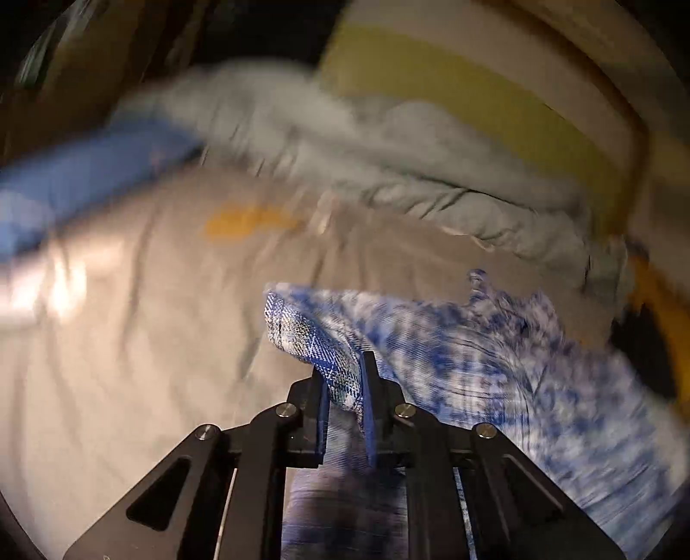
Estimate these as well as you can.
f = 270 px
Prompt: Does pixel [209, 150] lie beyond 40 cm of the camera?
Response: Yes.

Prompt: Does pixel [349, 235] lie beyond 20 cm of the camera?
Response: Yes.

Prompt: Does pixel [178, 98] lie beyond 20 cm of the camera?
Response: Yes.

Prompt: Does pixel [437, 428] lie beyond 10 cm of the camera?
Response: No.

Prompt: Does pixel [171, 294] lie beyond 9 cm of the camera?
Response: Yes.

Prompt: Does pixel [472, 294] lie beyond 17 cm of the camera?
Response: Yes.

